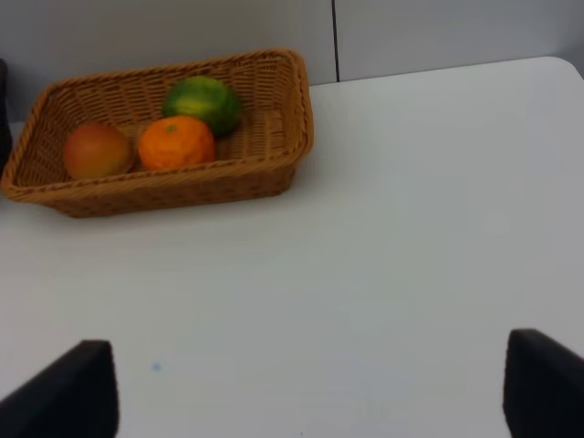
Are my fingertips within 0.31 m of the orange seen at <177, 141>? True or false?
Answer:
false
